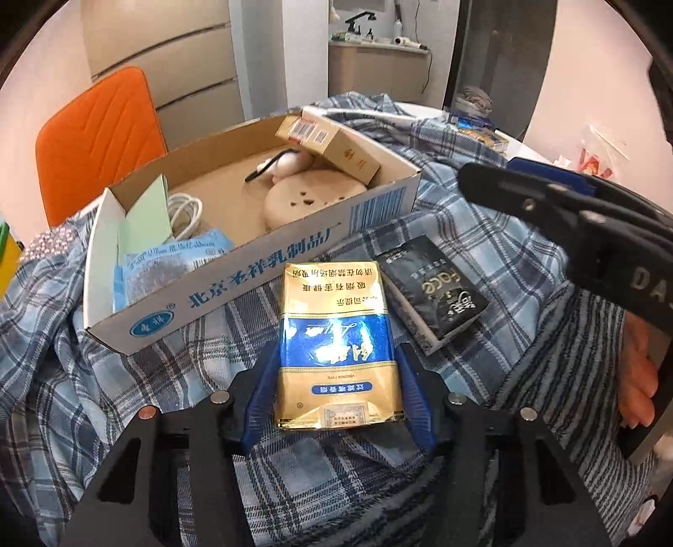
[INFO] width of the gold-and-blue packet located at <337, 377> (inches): 2.0
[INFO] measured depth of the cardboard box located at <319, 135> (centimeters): 17.0
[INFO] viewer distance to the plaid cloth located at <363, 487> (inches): 3.7
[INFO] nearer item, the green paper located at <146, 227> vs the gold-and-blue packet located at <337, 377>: gold-and-blue packet
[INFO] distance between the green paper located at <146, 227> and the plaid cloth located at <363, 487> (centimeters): 21.9
